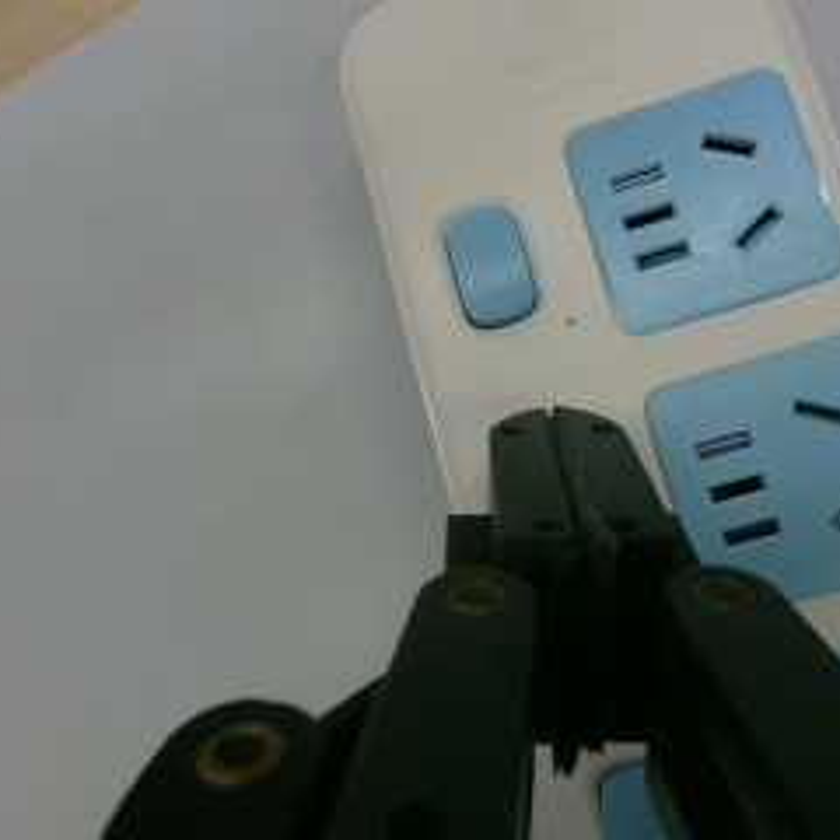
Question: How wide is the blue switch from the gripper's point of view? Measure in centimeters.
Answer: 1.1 cm

Question: What is the length of the blue switch at its widest or tallest, whichever is longer? Measure in centimeters.
Answer: 1.8 cm

Question: From the camera, how far is the blue switch? Measure in centimeters.
Answer: 11.6 cm

